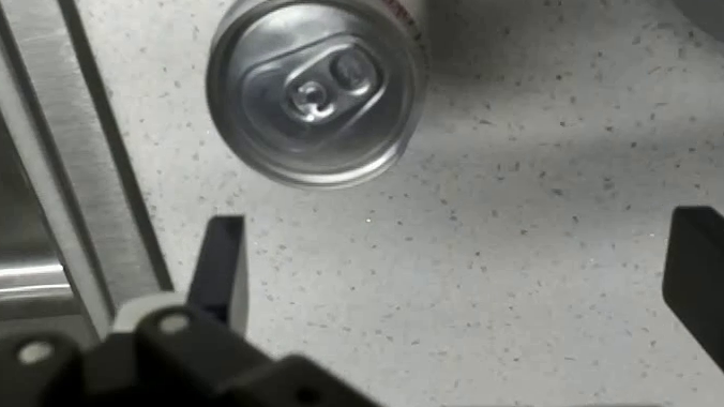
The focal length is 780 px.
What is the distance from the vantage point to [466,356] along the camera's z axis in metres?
0.369

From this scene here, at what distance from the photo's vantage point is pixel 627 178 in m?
0.315

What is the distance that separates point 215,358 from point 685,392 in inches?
12.72

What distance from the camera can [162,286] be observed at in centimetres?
35.8

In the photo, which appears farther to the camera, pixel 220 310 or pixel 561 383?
pixel 561 383

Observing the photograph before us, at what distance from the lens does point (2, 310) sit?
0.508 meters

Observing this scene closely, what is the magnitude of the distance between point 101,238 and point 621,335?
0.235m

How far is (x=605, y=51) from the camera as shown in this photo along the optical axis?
288mm

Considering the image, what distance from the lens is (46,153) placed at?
32.4 centimetres

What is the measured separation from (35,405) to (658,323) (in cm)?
30.9

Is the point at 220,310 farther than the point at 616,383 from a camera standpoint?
No

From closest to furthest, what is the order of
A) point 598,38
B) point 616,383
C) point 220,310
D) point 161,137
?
1. point 220,310
2. point 598,38
3. point 161,137
4. point 616,383

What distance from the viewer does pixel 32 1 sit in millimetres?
285

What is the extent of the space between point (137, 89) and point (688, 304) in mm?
223

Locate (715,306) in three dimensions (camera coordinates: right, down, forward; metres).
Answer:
(0.063, 0.018, 0.146)

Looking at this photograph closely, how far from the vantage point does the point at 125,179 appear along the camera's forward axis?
328 mm

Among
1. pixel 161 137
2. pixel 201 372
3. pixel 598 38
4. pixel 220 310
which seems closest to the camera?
pixel 201 372

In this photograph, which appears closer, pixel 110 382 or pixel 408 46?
pixel 110 382

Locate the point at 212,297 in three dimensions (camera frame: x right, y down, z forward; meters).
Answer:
(-0.024, 0.015, 0.125)

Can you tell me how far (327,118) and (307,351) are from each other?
205 mm

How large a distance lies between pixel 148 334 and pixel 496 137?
220 mm

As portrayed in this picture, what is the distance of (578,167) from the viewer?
314 millimetres

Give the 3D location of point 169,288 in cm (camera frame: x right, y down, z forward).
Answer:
(-8.9, 3.9, 36.0)
